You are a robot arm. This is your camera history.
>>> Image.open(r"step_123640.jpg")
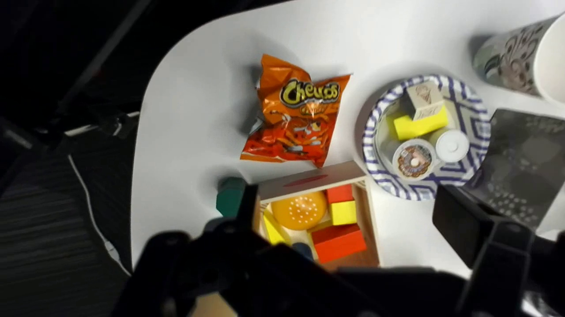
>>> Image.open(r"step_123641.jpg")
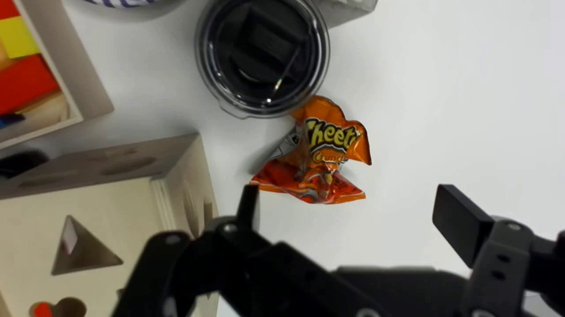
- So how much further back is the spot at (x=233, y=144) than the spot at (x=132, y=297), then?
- About 0.257m
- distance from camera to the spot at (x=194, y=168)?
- About 0.283m
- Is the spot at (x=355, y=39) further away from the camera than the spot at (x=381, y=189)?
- No
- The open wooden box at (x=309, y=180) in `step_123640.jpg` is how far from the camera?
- About 0.387m
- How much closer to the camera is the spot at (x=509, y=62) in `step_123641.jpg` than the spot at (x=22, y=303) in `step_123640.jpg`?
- 0.820m
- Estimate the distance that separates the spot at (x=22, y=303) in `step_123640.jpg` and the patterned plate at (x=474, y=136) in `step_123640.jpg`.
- About 1.511m
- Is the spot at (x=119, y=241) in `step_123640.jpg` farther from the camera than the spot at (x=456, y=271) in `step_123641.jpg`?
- Yes
